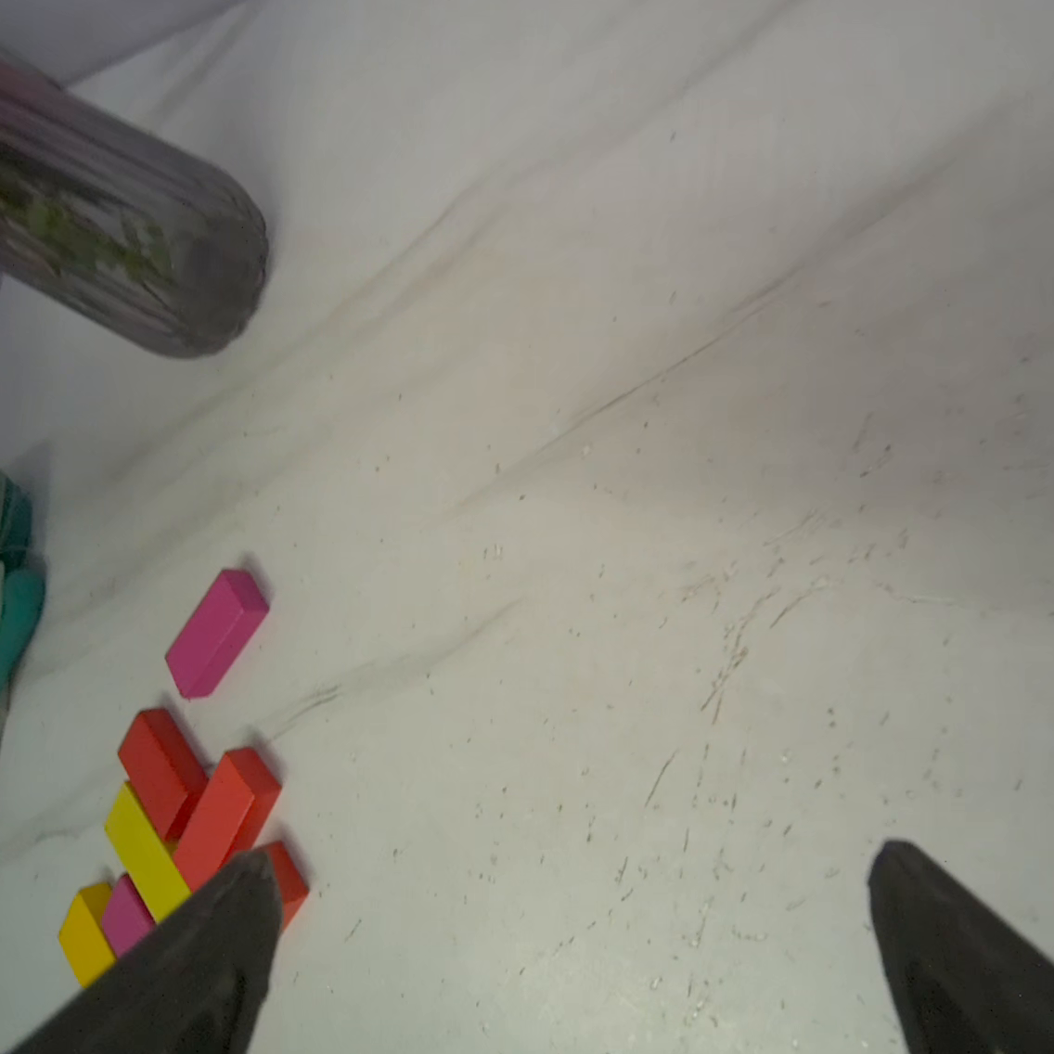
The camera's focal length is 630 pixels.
how wide would u say the slightly red block located at (167, 778) is
(Unit: centimetres) Roughly is fine. Spell it out.
=> three centimetres
Give me the direct distance from the magenta block located at (229, 612) to the yellow block located at (142, 852). (Unit: centimetres) Roughly is fine. Spell it out.
=> twelve centimetres
So how far away from us is the yellow block located at (142, 852) in this picture? (Unit: centimetres) Roughly is fine. Spell it out.
=> thirty-one centimetres
